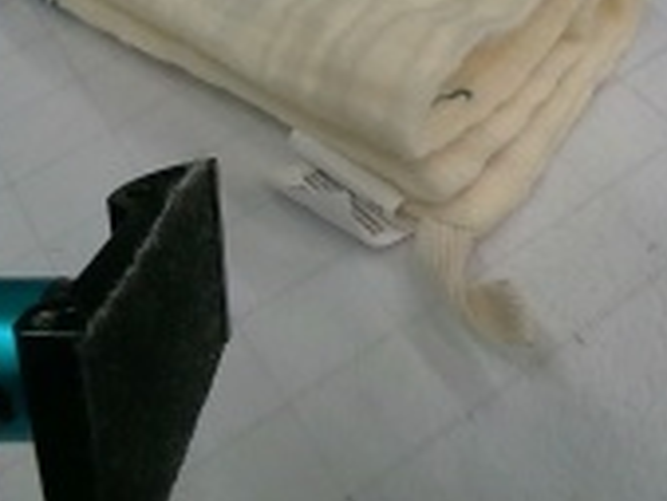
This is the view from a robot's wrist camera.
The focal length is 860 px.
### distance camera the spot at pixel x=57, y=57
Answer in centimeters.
20.7

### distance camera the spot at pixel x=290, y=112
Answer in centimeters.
17.2

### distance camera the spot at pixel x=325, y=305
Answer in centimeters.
16.0

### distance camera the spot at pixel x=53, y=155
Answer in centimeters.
19.0

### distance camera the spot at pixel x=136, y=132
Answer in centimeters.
19.0

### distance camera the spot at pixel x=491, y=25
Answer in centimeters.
15.8

